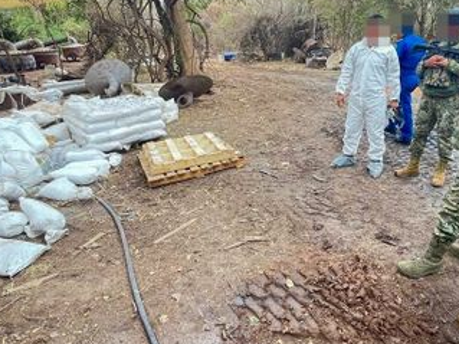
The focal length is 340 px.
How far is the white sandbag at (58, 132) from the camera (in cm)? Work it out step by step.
Endpoints: (45, 135), (68, 129)
Real size ≈ 31.6 cm
Apparent size = √((68 − 45)² + (135 − 129)²) = 24 px
Depth = focal length × real size / apparent size = 340 × 31.6 / 24 = 447.7 cm
